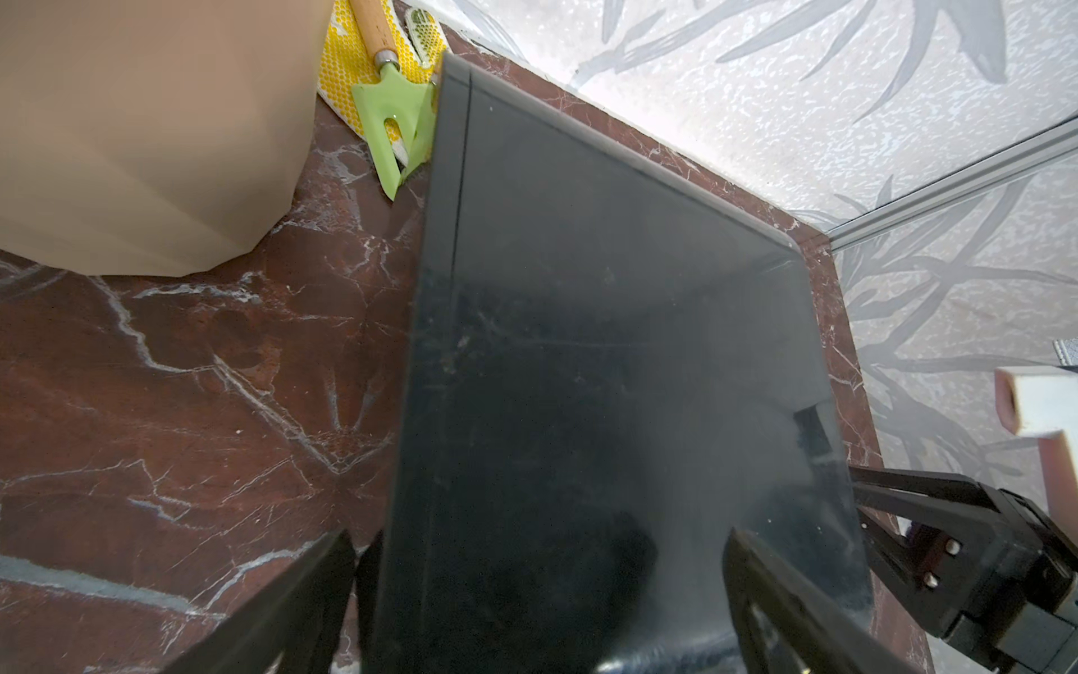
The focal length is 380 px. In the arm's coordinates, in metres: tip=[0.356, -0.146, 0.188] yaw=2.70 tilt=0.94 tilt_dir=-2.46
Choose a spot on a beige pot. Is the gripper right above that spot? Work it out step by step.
Beige pot: pixel (159, 99)
Spot straight below the gripper: (536, 549)
Gap right in the image ≈ -0.104 m
Gap up in the image ≈ 0.108 m
Image right, in the arm's axes = (cos(yaw), sin(yaw)) = (cos(2.70), sin(2.70)) = (-0.904, 0.427)
Image up, in the arm's axes = (-sin(yaw), cos(yaw)) = (-0.427, -0.904)
Move = gap right · image right + gap up · image up = -0.104 · (-0.904, 0.427) + 0.108 · (-0.427, -0.904) = (0.048, -0.142) m
New position = tip + move = (0.356, -0.146) + (0.048, -0.142) = (0.404, -0.288) m
Distance to move = √(0.048² + (-0.142)²) = 0.150 m
Lined up (within 0.02 m)? 0.150 ≥ 0.02, so no
